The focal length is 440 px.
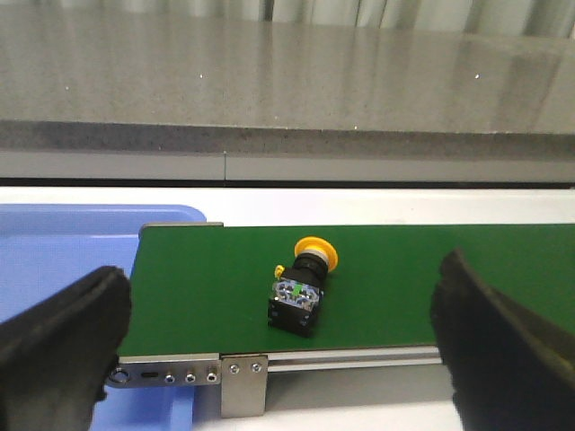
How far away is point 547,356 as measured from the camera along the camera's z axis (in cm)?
6.8

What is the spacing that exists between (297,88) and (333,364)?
49.5 cm

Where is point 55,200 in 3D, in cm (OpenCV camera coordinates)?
(-29.6, 0.7, 56.3)

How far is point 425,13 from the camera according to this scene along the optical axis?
3.750 ft

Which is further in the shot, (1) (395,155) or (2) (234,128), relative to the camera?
(1) (395,155)

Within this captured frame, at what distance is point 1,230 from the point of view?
0.490 metres

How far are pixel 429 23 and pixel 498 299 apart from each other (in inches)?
47.67

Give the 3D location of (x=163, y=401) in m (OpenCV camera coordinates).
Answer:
(-0.098, 0.162, 0.349)

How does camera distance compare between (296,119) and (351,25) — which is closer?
(296,119)

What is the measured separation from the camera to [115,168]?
58.5 cm

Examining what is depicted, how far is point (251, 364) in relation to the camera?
31.6 cm

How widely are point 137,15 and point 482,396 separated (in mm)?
1132

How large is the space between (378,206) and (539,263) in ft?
0.745

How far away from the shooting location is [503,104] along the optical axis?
2.370ft

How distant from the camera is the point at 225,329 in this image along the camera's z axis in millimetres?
330

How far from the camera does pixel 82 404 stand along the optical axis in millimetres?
84

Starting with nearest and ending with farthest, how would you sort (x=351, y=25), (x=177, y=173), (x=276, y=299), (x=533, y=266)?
(x=276, y=299) < (x=533, y=266) < (x=177, y=173) < (x=351, y=25)

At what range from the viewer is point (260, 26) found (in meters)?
1.064

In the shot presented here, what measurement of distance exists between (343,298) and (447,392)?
0.126m

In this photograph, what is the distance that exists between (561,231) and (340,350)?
11.70 inches

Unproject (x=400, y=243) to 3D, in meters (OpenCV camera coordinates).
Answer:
(0.110, 0.047, 0.432)

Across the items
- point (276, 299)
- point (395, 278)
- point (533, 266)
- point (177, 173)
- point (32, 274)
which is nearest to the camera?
point (276, 299)

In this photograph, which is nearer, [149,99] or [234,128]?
[234,128]
